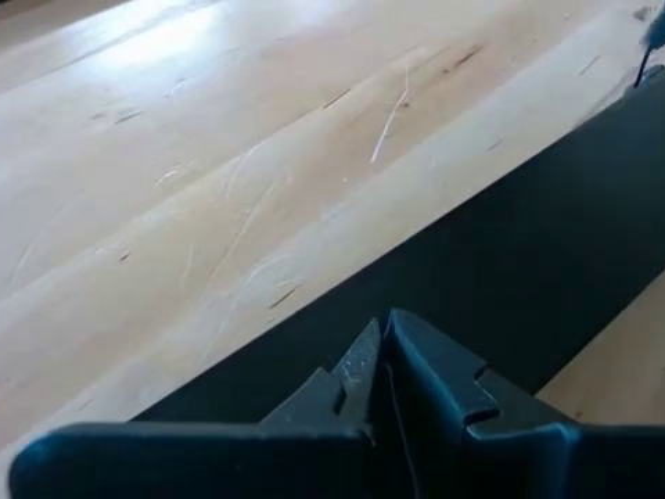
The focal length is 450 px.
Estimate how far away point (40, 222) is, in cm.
15.2
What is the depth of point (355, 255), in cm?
14.6
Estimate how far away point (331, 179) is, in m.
0.162
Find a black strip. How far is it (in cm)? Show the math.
Position in the image: (525, 269)
Opposite edges: (459, 208), (562, 365)
Apparent size = √((562 - 459)² + (365 - 208)²) = 188 px
Physical size ≈ 6.2 cm
Depth = focal length · physical size / apparent size = 450 · 6.2 / 188 = 14.8 cm
